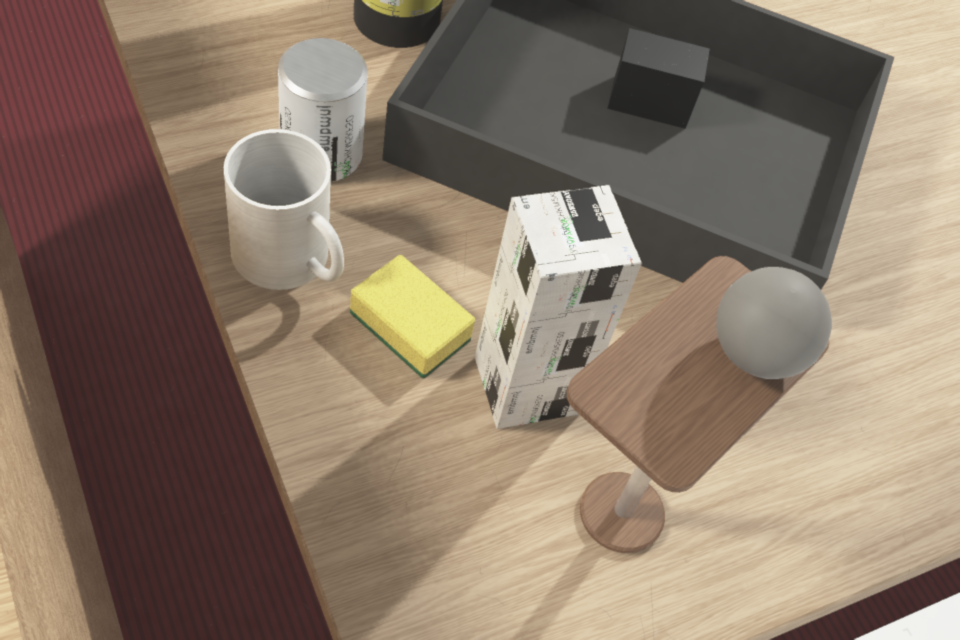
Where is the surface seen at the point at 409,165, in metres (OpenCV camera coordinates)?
(-0.064, -0.140, 1.043)

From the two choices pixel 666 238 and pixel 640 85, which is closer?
pixel 666 238

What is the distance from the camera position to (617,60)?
116.4 centimetres

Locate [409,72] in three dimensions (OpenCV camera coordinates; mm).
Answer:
(-62, -219, 1015)

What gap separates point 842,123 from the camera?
1154 mm

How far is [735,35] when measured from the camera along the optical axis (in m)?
1.16

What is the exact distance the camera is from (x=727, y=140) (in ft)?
3.67

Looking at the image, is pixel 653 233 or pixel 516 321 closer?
pixel 516 321

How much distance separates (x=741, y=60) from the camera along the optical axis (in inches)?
46.28

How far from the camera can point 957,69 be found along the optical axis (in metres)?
1.23

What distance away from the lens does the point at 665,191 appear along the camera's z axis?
1.07 metres

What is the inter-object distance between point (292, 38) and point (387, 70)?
0.327ft

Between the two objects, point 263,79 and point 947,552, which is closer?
point 947,552

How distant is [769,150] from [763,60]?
10.8 centimetres

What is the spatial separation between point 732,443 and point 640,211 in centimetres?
34.0

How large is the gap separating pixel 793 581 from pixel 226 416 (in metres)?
1.12

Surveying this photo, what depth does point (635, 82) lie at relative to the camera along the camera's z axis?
3.572 ft
